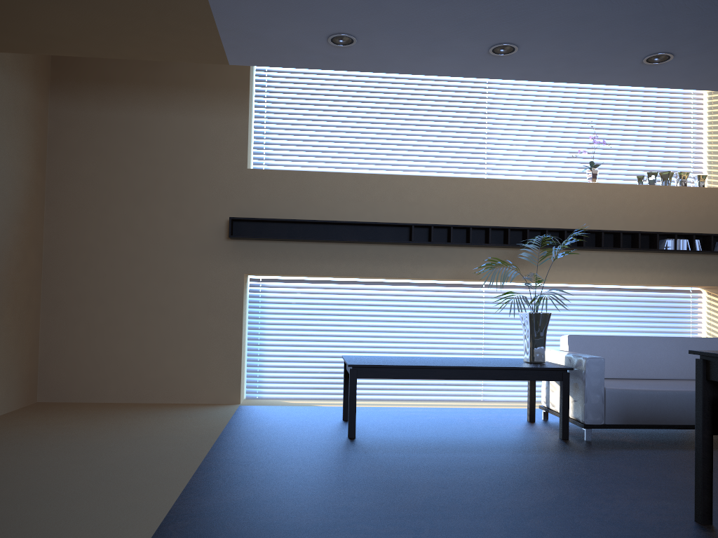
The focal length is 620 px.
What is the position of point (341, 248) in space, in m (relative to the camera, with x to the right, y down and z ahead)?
(-0.19, -0.40, 6.78)

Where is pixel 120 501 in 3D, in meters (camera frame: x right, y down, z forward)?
(-1.28, 1.17, 3.34)

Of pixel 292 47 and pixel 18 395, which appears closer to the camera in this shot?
pixel 292 47

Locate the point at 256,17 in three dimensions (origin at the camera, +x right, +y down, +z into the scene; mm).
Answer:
(-697, -1821, 4216)

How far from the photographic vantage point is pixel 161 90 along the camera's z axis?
667 cm

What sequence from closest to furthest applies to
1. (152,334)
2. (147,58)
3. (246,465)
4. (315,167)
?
(246,465)
(147,58)
(152,334)
(315,167)

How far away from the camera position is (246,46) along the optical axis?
15.4 feet

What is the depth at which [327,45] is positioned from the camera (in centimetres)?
464

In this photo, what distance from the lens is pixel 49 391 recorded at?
6484mm

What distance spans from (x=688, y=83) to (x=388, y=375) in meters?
3.53

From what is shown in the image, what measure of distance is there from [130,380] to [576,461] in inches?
177

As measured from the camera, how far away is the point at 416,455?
4533mm

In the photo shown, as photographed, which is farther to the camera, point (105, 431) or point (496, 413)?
point (496, 413)

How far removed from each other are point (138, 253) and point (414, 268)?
2.96m

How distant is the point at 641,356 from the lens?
19.7 feet

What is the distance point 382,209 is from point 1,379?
409cm

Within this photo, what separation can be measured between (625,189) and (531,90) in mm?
1603

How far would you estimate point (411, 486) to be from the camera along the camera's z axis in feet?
12.3

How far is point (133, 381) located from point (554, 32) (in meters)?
5.16

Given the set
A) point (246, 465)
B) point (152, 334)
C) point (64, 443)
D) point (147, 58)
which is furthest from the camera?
point (152, 334)

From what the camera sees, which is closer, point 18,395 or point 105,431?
point 105,431

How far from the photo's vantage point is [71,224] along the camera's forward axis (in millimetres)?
6552

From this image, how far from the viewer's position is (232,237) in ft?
21.4
